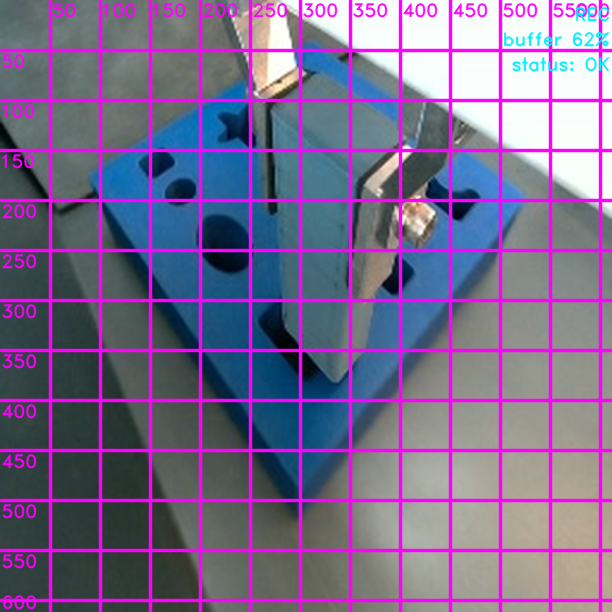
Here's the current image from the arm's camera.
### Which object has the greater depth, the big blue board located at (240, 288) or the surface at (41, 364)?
The big blue board located at (240, 288).

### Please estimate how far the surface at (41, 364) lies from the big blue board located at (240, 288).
4 inches.

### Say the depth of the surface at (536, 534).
8 inches.

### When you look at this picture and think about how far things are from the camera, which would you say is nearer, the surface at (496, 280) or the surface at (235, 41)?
The surface at (235, 41).

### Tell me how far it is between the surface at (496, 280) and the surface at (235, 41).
10 inches.

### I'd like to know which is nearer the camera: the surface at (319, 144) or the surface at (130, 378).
The surface at (319, 144).

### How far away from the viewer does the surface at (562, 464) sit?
9 inches.

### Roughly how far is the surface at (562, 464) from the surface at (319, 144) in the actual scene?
9 inches.

